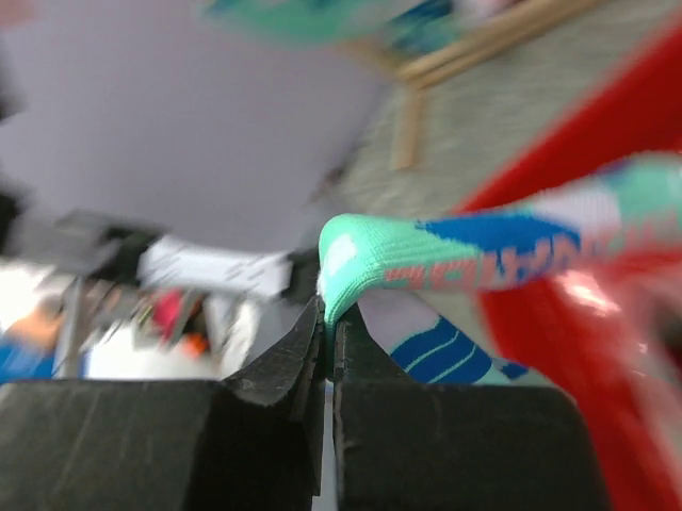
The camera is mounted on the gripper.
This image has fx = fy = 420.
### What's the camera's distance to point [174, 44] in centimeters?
59.0 cm.

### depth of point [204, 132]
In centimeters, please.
68.1 cm.

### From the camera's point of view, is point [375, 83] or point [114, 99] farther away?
Point [375, 83].

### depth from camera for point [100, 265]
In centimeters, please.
51.0 cm.

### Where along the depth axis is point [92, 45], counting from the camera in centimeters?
56.8 cm.

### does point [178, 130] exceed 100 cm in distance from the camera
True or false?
False.

